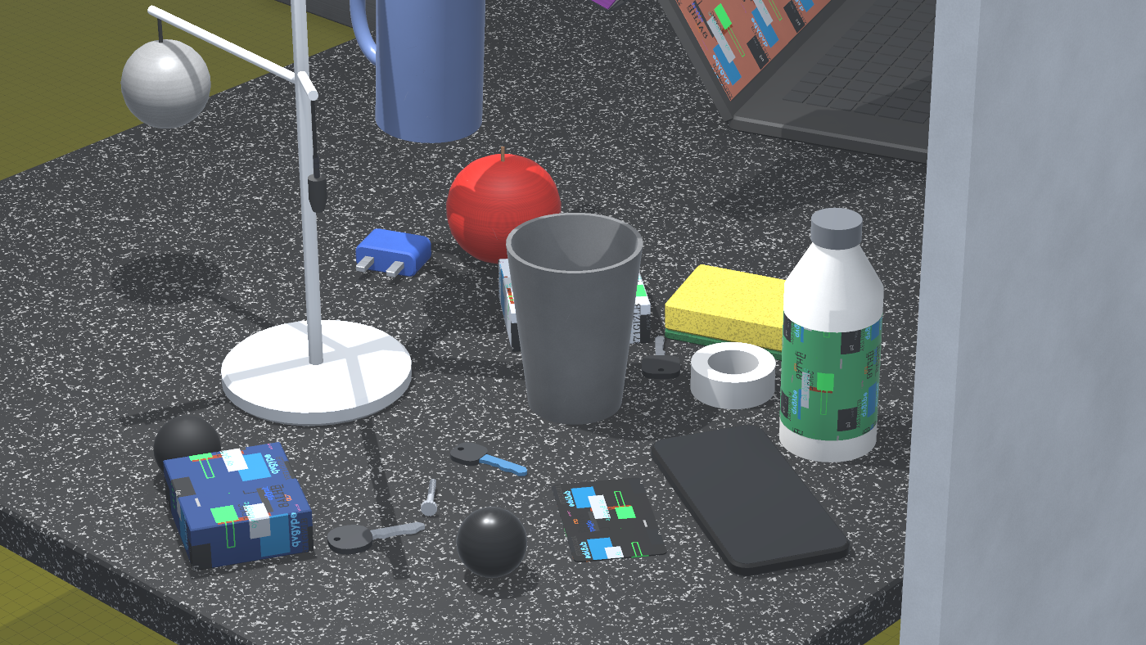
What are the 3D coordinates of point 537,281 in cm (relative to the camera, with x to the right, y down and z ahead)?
(-2.1, -2.5, 177.5)

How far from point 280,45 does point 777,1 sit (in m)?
1.826

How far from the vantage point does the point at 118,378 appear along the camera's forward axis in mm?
1881

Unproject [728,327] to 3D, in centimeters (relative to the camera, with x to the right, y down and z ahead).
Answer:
(9.9, 0.3, 190.2)

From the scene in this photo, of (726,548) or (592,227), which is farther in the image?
(592,227)

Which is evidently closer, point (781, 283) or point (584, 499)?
point (584, 499)

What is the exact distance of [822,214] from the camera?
68.81 inches

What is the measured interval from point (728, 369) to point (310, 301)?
26.7 centimetres

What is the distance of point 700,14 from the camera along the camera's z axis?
221.8 cm

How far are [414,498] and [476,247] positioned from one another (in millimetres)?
288

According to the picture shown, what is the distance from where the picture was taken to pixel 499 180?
1.982 metres

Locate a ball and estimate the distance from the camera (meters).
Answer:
(185, 439), 1.744 meters

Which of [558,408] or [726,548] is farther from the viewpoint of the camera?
[558,408]

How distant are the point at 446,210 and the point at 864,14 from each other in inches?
20.46

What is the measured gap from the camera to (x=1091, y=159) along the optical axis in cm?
121.3

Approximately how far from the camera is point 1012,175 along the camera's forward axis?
116.9 cm

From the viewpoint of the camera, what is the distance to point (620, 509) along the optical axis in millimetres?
1736

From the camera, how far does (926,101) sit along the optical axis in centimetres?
223.1
